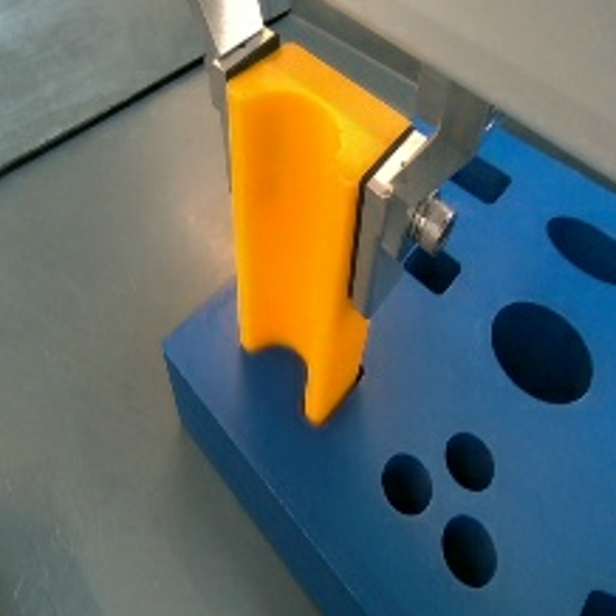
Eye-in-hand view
Query: The point at (114, 450) is how far from the camera?
A: 22.0 centimetres
B: 10.1 centimetres
Result: A
Query: What's the camera's distance to the point at (377, 202)?
A: 3.0 centimetres
B: 5.7 centimetres
C: 10.8 centimetres
Result: C
Query: Which sits in front relative to the camera, the point at (532, 38) or the point at (442, 515)?
A: the point at (442, 515)
B: the point at (532, 38)
Result: B
Query: camera to the point at (86, 4) distance pls
A: 18.7 centimetres
B: 138.0 centimetres
C: 70.9 centimetres
D: 36.5 centimetres
Result: D
